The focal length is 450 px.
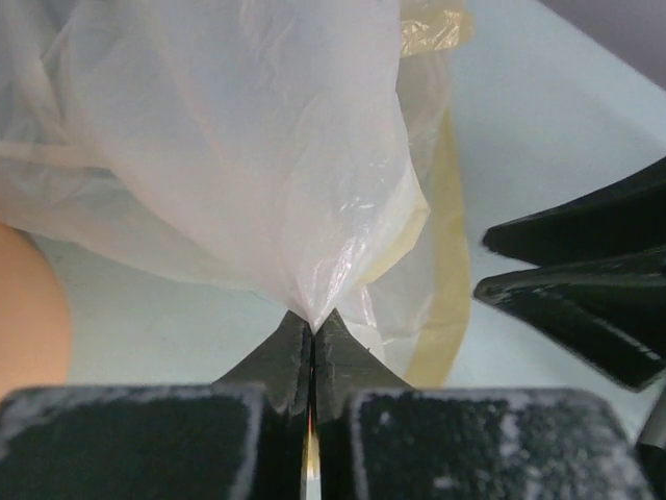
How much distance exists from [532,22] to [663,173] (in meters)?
0.350

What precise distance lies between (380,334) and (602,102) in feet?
1.093

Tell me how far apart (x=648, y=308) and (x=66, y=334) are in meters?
0.357

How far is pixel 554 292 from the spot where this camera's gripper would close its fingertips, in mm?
114

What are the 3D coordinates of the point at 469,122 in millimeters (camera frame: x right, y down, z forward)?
(130, -122, 429)

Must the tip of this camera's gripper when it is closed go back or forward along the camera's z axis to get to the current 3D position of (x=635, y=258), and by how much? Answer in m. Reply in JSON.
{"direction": "forward", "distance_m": 0.027}

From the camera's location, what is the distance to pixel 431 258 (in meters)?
0.385

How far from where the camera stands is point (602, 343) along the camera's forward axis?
0.198 metres

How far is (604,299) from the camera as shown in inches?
7.42

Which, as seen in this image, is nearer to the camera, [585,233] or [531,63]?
[585,233]

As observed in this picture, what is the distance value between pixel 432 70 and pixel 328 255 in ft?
1.172

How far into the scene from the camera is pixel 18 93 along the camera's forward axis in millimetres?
318

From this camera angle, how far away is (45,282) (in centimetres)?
31.0

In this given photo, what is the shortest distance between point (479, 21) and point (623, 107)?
17.1cm

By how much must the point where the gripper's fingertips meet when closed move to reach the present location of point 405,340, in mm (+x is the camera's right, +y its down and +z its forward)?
(64, 55, 214)

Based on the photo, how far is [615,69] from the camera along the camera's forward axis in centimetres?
47.0

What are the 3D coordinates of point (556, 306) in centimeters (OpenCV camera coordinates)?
(10.0, 2.5, 20.2)

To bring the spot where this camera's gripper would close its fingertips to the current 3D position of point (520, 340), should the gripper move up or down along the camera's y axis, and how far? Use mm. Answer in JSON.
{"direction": "down", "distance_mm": 57}

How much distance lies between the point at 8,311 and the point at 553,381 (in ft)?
1.287

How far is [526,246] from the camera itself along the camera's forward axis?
236 mm

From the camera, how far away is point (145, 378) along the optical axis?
13.00 inches

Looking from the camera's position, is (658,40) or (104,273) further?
(658,40)

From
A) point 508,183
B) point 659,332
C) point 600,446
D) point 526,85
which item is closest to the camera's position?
point 600,446

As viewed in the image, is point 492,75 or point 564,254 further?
point 492,75

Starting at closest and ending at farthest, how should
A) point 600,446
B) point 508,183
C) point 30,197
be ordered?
point 600,446 → point 30,197 → point 508,183

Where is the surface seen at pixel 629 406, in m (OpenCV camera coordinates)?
(0.245, 0.130, 0.373)

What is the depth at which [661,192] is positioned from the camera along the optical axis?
0.196 meters
